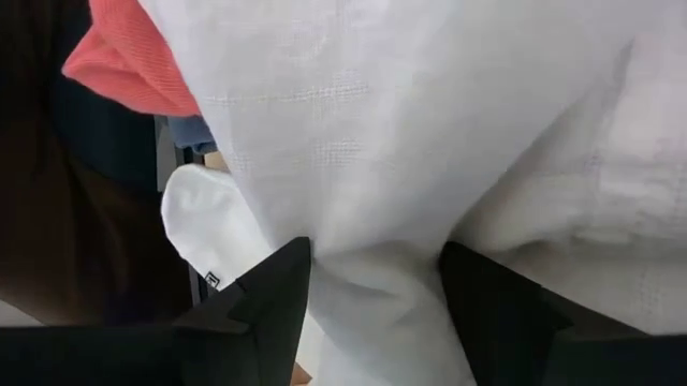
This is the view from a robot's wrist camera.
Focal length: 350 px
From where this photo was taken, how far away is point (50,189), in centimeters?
Roughly 45.9 cm.
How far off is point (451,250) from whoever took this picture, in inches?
I'd say 3.9 in.
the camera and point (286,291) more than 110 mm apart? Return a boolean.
false
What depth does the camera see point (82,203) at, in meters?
About 0.467 m.
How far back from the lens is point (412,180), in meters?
Its depth is about 0.093 m.
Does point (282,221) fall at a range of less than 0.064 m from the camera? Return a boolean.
false
